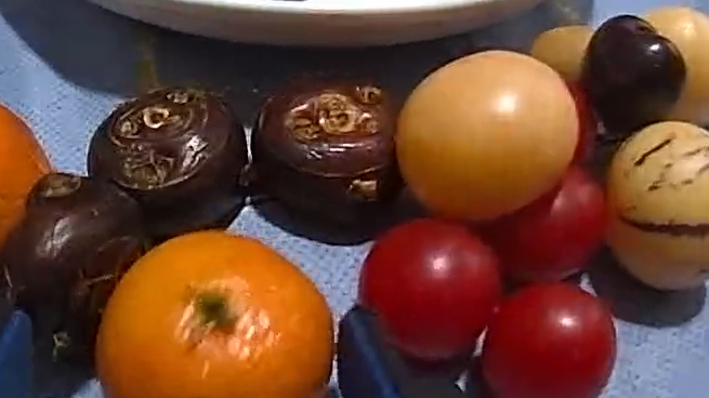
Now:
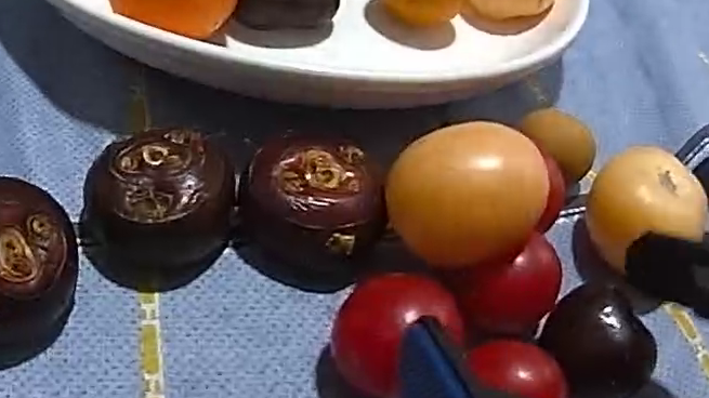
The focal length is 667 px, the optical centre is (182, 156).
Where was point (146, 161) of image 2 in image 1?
[147, 125]
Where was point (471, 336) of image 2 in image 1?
[505, 285]
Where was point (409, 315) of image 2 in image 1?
[434, 266]
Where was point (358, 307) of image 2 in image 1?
[384, 259]
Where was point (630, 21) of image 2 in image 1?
out of view
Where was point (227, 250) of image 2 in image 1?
[246, 208]
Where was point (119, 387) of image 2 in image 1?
hidden
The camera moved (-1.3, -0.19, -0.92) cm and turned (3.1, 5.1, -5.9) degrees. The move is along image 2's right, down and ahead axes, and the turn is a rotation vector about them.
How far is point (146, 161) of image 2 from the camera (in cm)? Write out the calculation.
In image 1: (147, 125)
Lens distortion: small
Corrected for the turn = (147, 125) rotated by (-3.1, -5.1, 5.9) degrees = (89, 154)
Parallax in x = 89 − 146 = -57 px
Pixels from centre = 89 − 182 = -93 px
Depth = (focal length × move right − pixels from centre × move ahead) ÷ parallax = (667 × (-1.3) − (-93) × (-0.92)) ÷ (-57) = (-867.1 − 85.56) ÷ (-57) = -952.66 ÷ (-57) = 16.7 cm
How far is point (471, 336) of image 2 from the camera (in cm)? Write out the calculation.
In image 1: (505, 285)
Lens distortion: too large to triangulate
Depth by eye ≈ 15.3 cm
